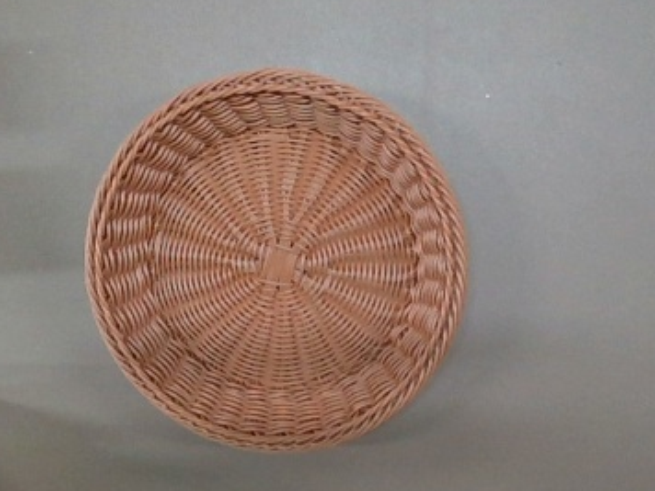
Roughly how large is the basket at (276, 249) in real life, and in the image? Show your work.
True size ≈ 29.0 cm
Opposite edges: (275, 70), (275, 449)
Apparent size = 449 - 70 = 379 px
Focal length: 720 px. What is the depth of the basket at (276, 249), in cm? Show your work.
Depth = focal length * true size / apparent size = 720 * 29.0 / 379 = 55.1 cm
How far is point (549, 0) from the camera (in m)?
0.558
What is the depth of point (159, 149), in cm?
54.7
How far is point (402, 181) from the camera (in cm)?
56.0
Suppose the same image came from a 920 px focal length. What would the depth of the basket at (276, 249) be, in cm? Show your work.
Depth = focal length * true size / apparent size = 920 * 29.0 / 379 = 70.4 cm
